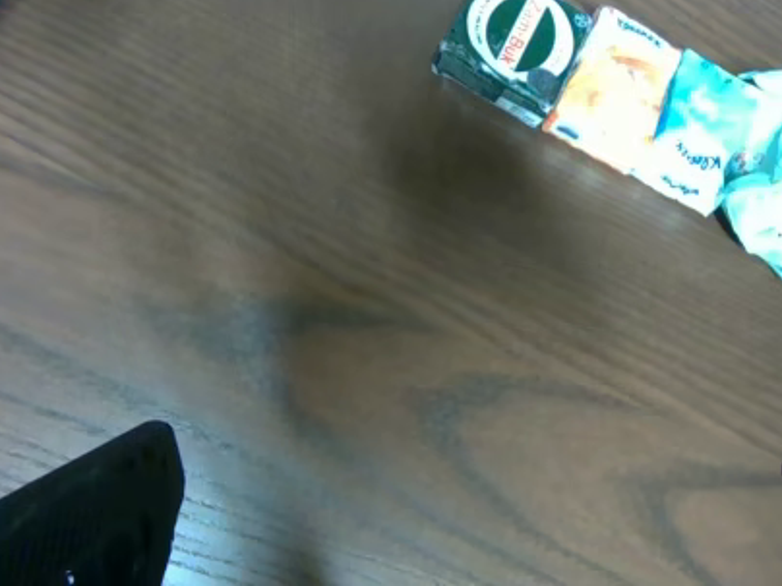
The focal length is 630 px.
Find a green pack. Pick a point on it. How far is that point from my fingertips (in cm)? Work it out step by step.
Where the fingertips would meet: at (472, 461), depth ≈ 9.5 cm
Green pack: at (506, 53), depth ≈ 30.4 cm
Forward = object depth - fingertip depth = 30.4 - 9.5 = 20.9 cm
Right of the fingertips ≈ 1.4 cm
Down from the fingertips ≈ -12.4 cm
Straight-line distance = √(forward² + right² + down²) = √(20.9² + 1.4² + (-12.4)²) = 24.3 cm
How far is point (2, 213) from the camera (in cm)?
24.8
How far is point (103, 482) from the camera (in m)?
0.079
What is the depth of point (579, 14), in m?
0.320
